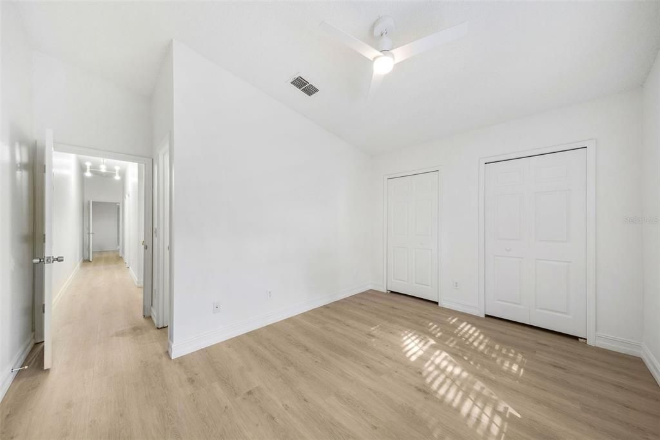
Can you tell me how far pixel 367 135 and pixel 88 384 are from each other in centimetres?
408

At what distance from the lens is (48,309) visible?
205cm

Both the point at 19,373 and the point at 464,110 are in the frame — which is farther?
the point at 464,110

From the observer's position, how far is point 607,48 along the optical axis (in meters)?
2.03

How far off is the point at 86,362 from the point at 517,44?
4627 mm

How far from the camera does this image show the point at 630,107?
2.40 meters

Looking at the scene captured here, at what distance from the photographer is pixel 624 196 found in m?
2.42

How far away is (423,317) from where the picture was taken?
3289mm

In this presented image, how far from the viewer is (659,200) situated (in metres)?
2.00

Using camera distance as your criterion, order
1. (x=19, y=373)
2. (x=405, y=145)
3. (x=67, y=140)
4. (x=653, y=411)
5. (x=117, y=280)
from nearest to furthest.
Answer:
(x=653, y=411)
(x=19, y=373)
(x=67, y=140)
(x=405, y=145)
(x=117, y=280)

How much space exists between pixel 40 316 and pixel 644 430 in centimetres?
503

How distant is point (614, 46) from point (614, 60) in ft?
0.61

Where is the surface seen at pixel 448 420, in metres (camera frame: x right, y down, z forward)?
(0.76, 1.28, 1.59)

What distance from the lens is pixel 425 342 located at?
8.61 ft

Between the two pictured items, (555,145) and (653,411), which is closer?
(653,411)

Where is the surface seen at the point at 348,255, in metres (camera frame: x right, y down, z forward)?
(0.31, 0.61, 4.23)

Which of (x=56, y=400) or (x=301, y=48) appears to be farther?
(x=301, y=48)

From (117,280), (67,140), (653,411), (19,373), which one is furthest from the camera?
(117,280)

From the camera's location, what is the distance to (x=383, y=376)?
2043mm

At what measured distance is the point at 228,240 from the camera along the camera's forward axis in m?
2.70

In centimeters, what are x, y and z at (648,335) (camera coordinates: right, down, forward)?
(281, 102, 220)

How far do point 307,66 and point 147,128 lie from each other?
2306 mm

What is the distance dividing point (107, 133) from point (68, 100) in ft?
1.39
